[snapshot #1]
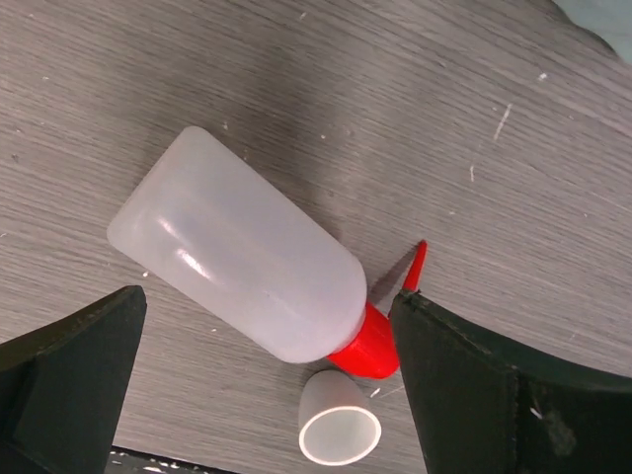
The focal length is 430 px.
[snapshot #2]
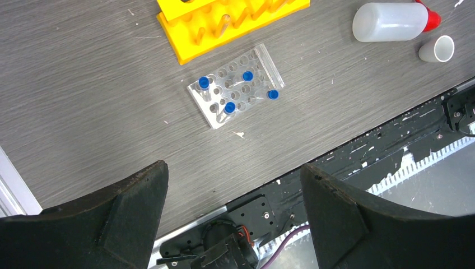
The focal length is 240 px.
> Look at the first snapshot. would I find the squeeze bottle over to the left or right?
Left
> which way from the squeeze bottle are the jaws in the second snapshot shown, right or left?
Left
